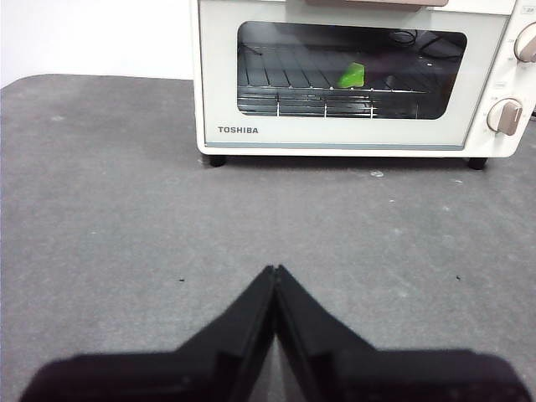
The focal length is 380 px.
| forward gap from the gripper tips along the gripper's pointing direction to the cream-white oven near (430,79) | 30.5 cm. |
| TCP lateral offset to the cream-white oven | Right by 15.9 cm. |
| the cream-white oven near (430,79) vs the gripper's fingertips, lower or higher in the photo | Higher. |
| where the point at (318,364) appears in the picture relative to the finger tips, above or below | Below. |
